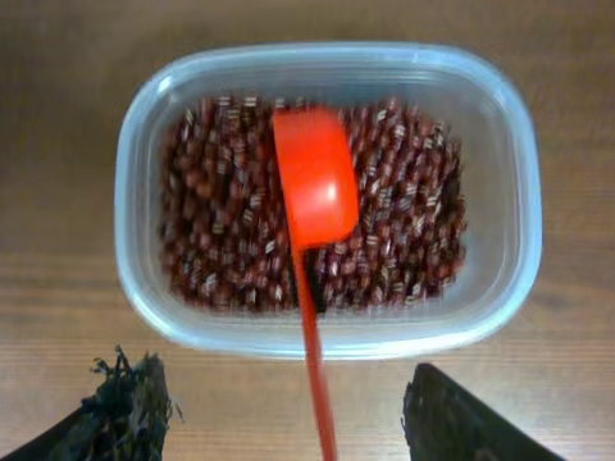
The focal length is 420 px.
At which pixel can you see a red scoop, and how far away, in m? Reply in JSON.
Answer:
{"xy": [315, 192], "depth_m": 0.162}

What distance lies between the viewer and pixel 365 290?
18.3cm

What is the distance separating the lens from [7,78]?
238 mm

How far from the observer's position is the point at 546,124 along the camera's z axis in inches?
9.36

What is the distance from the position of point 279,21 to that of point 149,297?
17.7 centimetres

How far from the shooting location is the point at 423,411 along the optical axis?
8.6 centimetres

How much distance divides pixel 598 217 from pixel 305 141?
178 millimetres

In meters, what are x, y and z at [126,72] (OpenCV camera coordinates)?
(-0.106, -0.093, 0.239)

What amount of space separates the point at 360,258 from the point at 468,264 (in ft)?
0.164

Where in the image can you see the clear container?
(520, 192)

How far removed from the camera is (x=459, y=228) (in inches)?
7.64

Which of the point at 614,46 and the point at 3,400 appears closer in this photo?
the point at 3,400

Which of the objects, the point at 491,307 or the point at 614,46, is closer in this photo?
the point at 491,307

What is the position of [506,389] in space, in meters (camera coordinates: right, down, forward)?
(0.106, 0.085, 0.224)

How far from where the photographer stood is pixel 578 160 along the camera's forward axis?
236 mm

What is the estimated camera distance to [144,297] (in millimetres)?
154

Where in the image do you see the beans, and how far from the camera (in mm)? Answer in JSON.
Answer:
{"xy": [233, 231], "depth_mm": 172}

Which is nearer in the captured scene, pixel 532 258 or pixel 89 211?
pixel 532 258

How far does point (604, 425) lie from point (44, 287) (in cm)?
31.2

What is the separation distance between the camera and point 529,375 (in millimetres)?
225
